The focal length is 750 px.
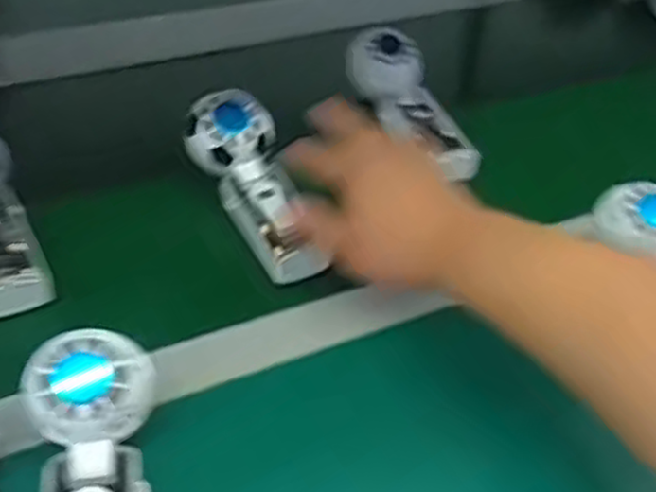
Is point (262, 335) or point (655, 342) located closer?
point (655, 342)

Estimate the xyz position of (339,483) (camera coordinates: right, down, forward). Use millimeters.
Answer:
(6, 131, 402)

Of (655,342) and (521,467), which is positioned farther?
(521,467)

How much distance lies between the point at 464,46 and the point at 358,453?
120.8cm

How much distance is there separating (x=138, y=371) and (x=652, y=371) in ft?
0.869

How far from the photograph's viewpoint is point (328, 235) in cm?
50.5

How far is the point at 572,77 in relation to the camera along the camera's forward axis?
141.4 cm

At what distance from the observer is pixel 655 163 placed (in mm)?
972

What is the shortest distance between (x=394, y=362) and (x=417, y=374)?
0.052 ft

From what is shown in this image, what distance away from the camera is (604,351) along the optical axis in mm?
359

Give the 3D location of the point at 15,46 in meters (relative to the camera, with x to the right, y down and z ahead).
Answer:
(-0.333, -0.210, 0.854)

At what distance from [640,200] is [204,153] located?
32.1cm

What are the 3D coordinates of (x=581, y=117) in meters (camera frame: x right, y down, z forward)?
(0.344, -0.172, 1.018)

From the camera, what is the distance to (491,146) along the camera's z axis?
1.144 meters

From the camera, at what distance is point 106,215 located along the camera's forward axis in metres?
0.638

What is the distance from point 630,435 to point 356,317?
195mm

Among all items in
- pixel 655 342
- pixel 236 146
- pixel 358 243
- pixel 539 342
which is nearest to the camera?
pixel 655 342

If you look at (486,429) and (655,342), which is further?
(486,429)

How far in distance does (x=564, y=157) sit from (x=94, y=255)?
2.306 ft

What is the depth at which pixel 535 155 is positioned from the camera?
1104 mm

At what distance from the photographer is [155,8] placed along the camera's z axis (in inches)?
48.57

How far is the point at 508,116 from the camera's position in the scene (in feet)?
3.623

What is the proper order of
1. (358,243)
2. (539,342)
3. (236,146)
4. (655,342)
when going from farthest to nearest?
(236,146) → (358,243) → (539,342) → (655,342)
